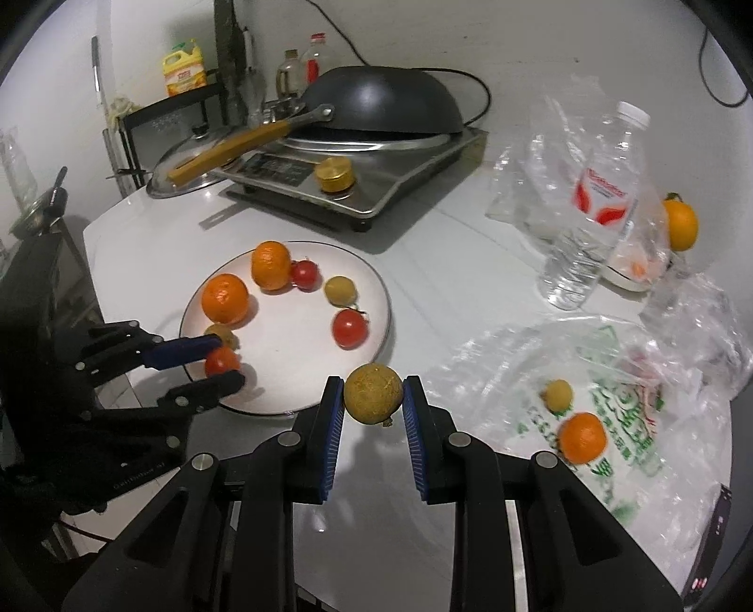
Operator: If an ultrasonic sensor beside the lens pinged both, which echo would return last: the yellow-green fruit near x=372, y=394 or the tangerine near x=226, y=294?
Robot: The tangerine
Operator: In pixel coordinates, is x of the yellow-green fruit near x=372, y=394 minus x of the small yellow fruit near x=558, y=394 positive or negative?
Robot: Negative
Operator: Which side of the tangerine near x=226, y=294, right or left from the camera's view, is nearer to the small yellow fruit near x=558, y=394 for a hand to reach in?
Robot: Right
Operator: If a depth cutoff kept only the closer of the yellow-green fruit near x=372, y=394 and the small yellow fruit near x=558, y=394, would the yellow-green fruit near x=372, y=394 be kept?
Robot: Yes
Operator: A person facing the same way as the camera: which side of the yellow-green fruit near x=372, y=394 is the tangerine near x=226, y=294 on for them, left or right?
Robot: Left
